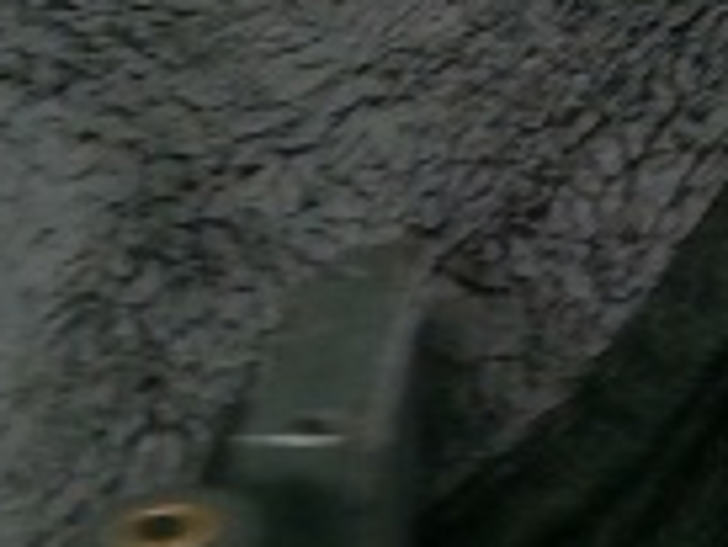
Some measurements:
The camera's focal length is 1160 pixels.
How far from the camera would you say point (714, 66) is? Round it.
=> 0.10 m
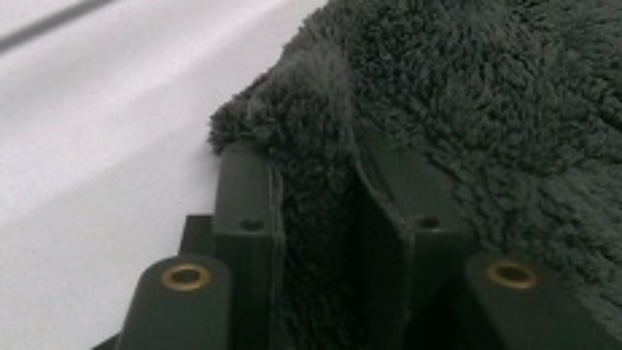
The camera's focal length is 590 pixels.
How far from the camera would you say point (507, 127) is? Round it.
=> 0.10 m
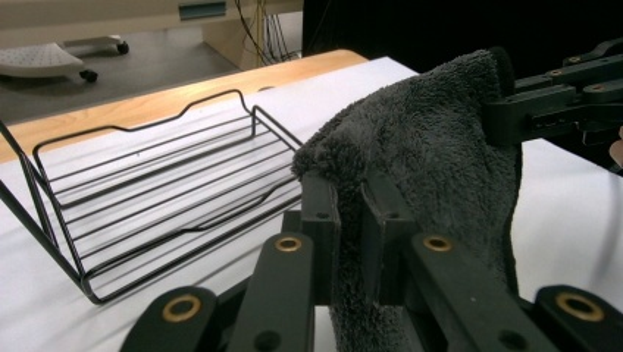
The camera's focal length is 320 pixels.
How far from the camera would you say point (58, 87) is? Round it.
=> 1.45 m
